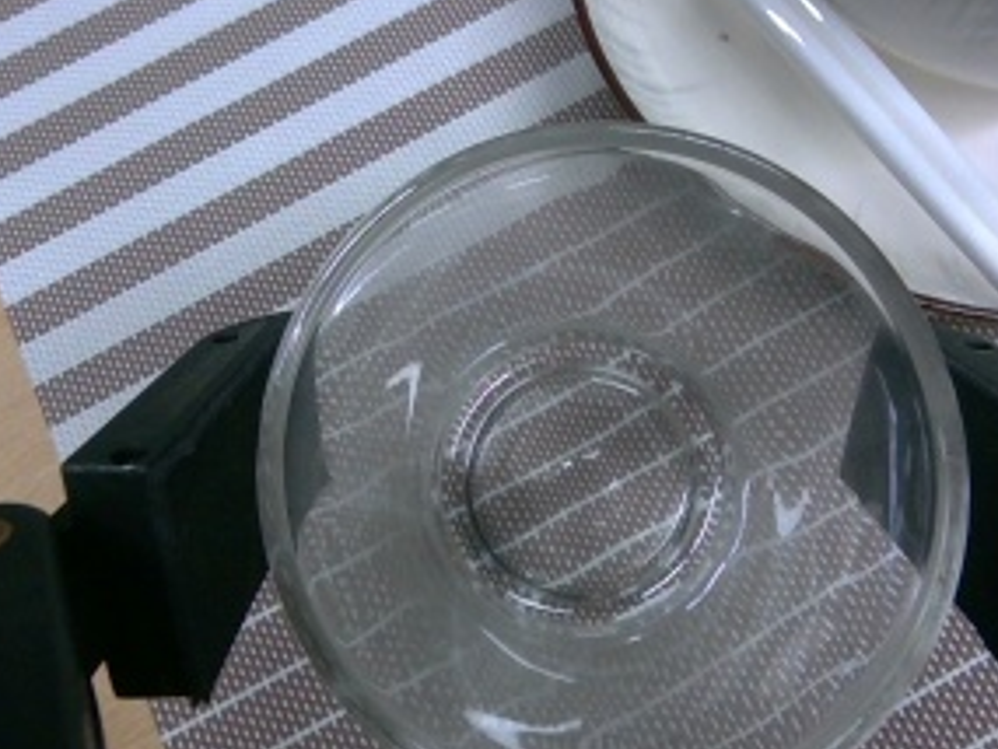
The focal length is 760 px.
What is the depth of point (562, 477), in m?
0.155
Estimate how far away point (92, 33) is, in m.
0.201
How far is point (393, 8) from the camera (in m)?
0.194
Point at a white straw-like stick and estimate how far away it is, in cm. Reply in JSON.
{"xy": [810, 33], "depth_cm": 14.2}
